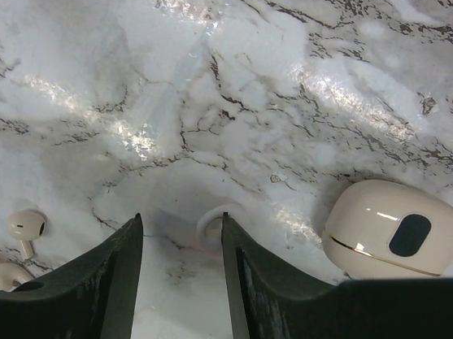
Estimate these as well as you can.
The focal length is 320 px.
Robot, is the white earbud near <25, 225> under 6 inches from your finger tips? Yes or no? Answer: yes
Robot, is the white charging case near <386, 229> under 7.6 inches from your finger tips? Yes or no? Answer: yes
